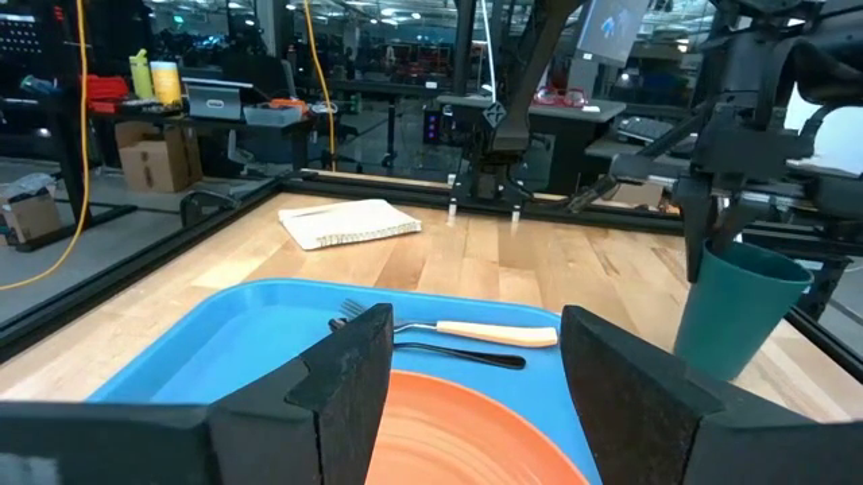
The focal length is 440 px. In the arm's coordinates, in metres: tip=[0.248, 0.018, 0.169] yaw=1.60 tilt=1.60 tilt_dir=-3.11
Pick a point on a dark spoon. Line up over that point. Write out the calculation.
Dark spoon: pixel (507, 361)
Going straight down, the gripper lands: below the picture
Gap right in the picture ≈ 0.070 m
Gap up in the picture ≈ 0.236 m
Picture right, in the arm's axes = (cos(yaw), sin(yaw)) = (cos(1.60), sin(1.60)) = (-0.029, 1.000)
Picture up, in the arm's axes = (-sin(yaw), cos(yaw)) = (-1.000, -0.029)
Move = gap right * picture right + gap up * picture up = 0.070 * (-0.029, 1.000) + 0.236 * (-1.000, -0.029) = (-0.238, 0.063) m
Target = tip + move = (0.248, 0.018) + (-0.238, 0.063) = (0.010, 0.081) m
Distance to move = sqrt((-0.238)^2 + 0.063^2) = 0.246 m
Lined up already (within 0.02 m)? 0.246 >= 0.02, so no
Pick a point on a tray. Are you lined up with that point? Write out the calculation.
Tray: pixel (232, 341)
Going straight down, the gripper lands: below the picture
Gap right in the picture ≈ -0.171 m
Gap up in the picture ≈ 0.235 m
Picture right, in the arm's axes = (cos(yaw), sin(yaw)) = (cos(1.60), sin(1.60)) = (-0.029, 1.000)
Picture up, in the arm's axes = (-sin(yaw), cos(yaw)) = (-1.000, -0.029)
Move = gap right * picture right + gap up * picture up = -0.171 * (-0.029, 1.000) + 0.235 * (-1.000, -0.029) = (-0.230, -0.178) m
Target = tip + move = (0.248, 0.018) + (-0.230, -0.178) = (0.018, -0.160) m
Distance to move = sqrt((-0.230)^2 + (-0.178)^2) = 0.291 m
Lined up (within 0.02 m)? 0.291 >= 0.02, so no
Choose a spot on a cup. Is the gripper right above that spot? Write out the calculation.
Cup: pixel (753, 282)
Going straight down, the gripper lands: below the picture
Gap right in the picture ≈ 0.247 m
Gap up in the picture ≈ 0.217 m
Picture right, in the arm's axes = (cos(yaw), sin(yaw)) = (cos(1.60), sin(1.60)) = (-0.029, 1.000)
Picture up, in the arm's axes = (-sin(yaw), cos(yaw)) = (-1.000, -0.029)
Move = gap right * picture right + gap up * picture up = 0.247 * (-0.029, 1.000) + 0.217 * (-1.000, -0.029) = (-0.224, 0.241) m
Target = tip + move = (0.248, 0.018) + (-0.224, 0.241) = (0.024, 0.259) m
Distance to move = sqrt((-0.224)^2 + 0.241^2) = 0.329 m
Lined up (within 0.02 m)? 0.329 >= 0.02, so no
